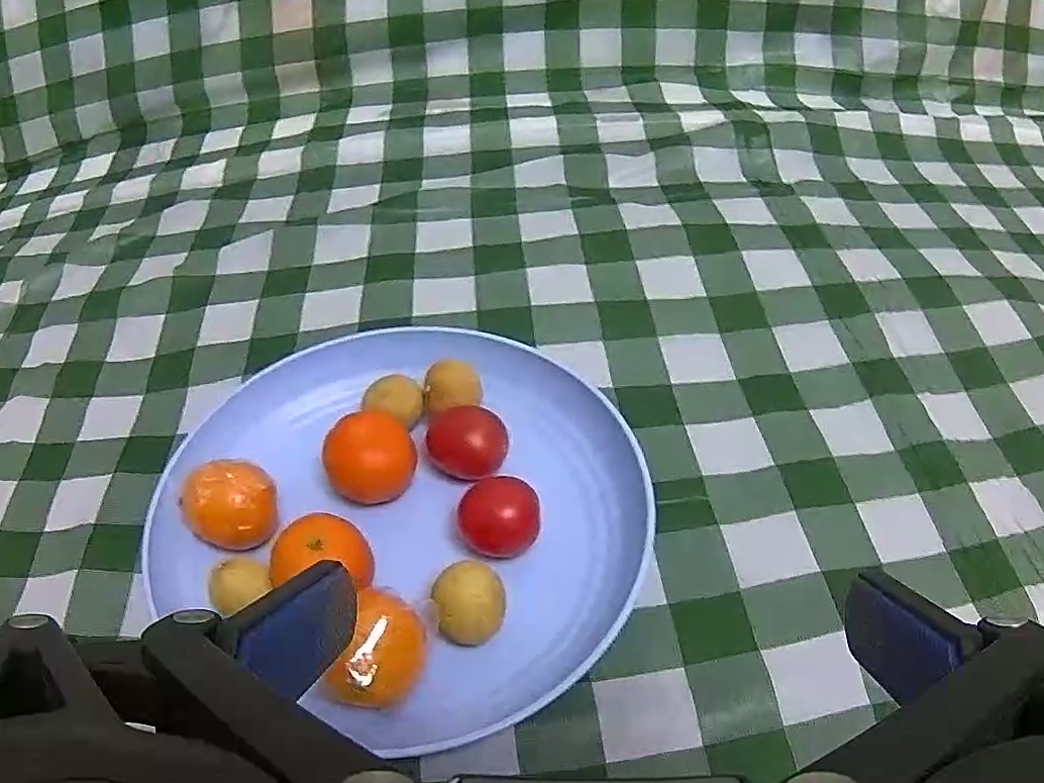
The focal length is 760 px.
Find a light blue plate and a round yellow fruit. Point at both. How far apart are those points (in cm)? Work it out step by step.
Light blue plate: pixel (570, 590), depth ~ 26.7 cm
Round yellow fruit: pixel (470, 599), depth ~ 24.3 cm
Gap in the image plane ~ 3.3 cm
Depth gap = 26.7 - 24.3 = 2.4 cm
Straight-line distance = sqrt(gap in the image plane**2 + depth gap**2) = sqrt(3.3**2 + 2.4**2) = 4.1 cm
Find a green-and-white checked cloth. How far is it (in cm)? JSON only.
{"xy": [796, 79], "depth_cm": 58.6}
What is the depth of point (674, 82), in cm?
57.8
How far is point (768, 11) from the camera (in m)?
0.557
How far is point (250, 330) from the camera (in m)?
0.370
